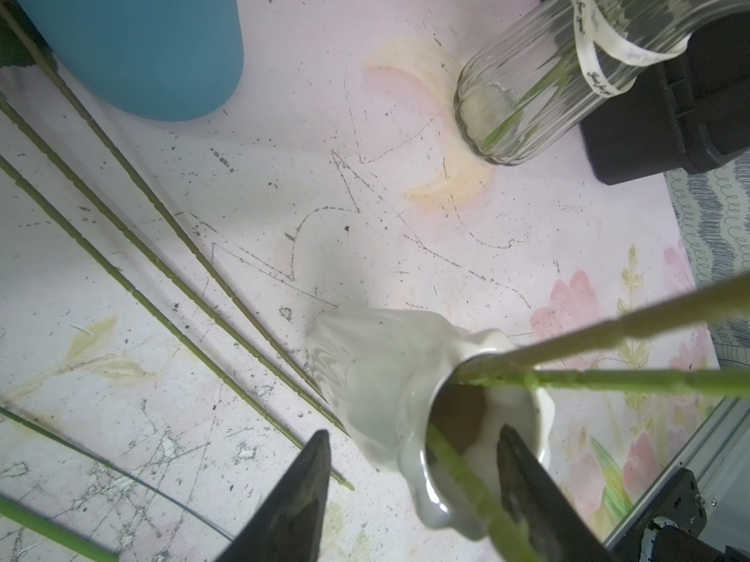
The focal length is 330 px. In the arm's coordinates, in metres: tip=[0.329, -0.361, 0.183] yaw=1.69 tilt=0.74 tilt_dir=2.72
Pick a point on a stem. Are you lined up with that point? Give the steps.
Stem: at (37, 520)
Spot straight below the gripper: (319, 367)
Error right in the picture: about -0.144 m
Error up in the picture: about -0.066 m
Picture right, in the arm's axes = (cos(yaw), sin(yaw)) = (cos(1.69), sin(1.69)) = (-0.119, 0.993)
Picture up, in the arm's axes = (-sin(yaw), cos(yaw)) = (-0.993, -0.119)
Move = error right * picture right + error up * picture up = -0.144 * (-0.119, 0.993) + (-0.066) * (-0.993, -0.119) = (0.083, -0.135) m
Goal = tip + move = (0.329, -0.361) + (0.083, -0.135) = (0.412, -0.496) m
Distance to move = sqrt(0.083^2 + (-0.135)^2) = 0.158 m
Lined up (within 0.02 m)? 0.158 >= 0.02, so no
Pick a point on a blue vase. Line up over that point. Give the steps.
Blue vase: at (147, 39)
Spot straight below the gripper: (319, 367)
Error right in the picture: about -0.098 m
Error up in the picture: about 0.154 m
Picture right, in the arm's axes = (cos(yaw), sin(yaw)) = (cos(1.69), sin(1.69)) = (-0.119, 0.993)
Picture up, in the arm's axes = (-sin(yaw), cos(yaw)) = (-0.993, -0.119)
Move = error right * picture right + error up * picture up = -0.098 * (-0.119, 0.993) + 0.154 * (-0.993, -0.119) = (-0.141, -0.116) m
Goal = tip + move = (0.329, -0.361) + (-0.141, -0.116) = (0.188, -0.477) m
Distance to move = sqrt((-0.141)^2 + (-0.116)^2) = 0.183 m
Lined up to begin with (within 0.02 m)? 0.183 >= 0.02, so no
